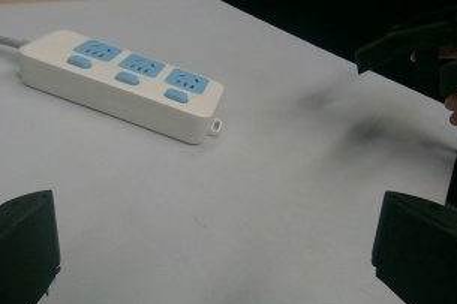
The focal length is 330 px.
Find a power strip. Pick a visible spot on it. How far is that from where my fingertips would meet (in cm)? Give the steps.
Where the fingertips would meet: at (213, 201), depth ≈ 11.4 cm
Power strip: at (149, 93), depth ≈ 25.1 cm
Ahead = object depth − fingertip depth = 25.1 − 11.4 = 13.7 cm
Right of the fingertips ≈ -3.8 cm
Down from the fingertips ≈ -7.4 cm
Total distance = √(ahead² + right² + down²) = √(13.7² + (-3.8)² + (-7.4)²) = 16.0 cm
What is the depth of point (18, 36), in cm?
33.4
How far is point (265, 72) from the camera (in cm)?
41.5
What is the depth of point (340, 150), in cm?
31.9
